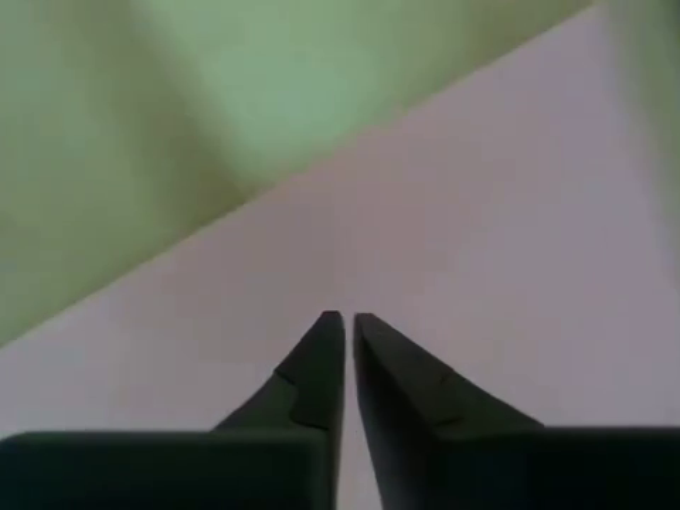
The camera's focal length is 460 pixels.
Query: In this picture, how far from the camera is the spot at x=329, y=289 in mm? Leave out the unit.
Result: 131
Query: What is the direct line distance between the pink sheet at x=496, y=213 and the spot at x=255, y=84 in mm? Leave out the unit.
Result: 77
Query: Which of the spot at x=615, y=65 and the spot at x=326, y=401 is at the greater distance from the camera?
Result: spot at x=615, y=65
